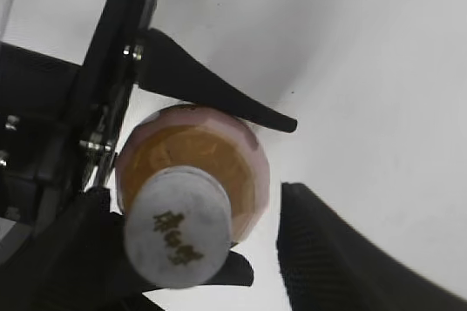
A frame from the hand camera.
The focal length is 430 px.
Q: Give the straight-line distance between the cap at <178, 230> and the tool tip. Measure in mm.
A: Around 15 mm, I'd say.
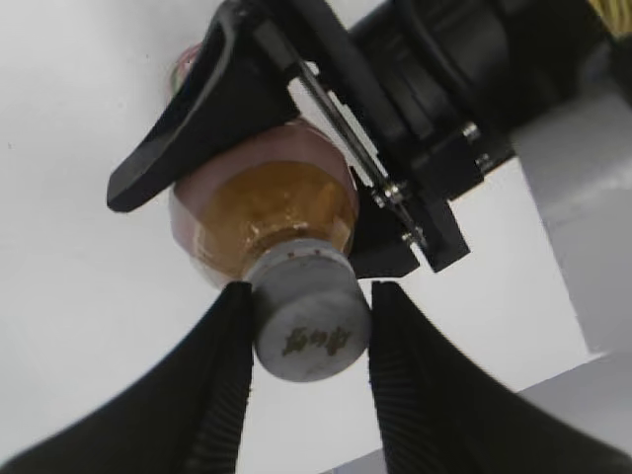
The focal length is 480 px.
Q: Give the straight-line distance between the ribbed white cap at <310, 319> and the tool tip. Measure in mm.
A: Around 18 mm, I'd say.
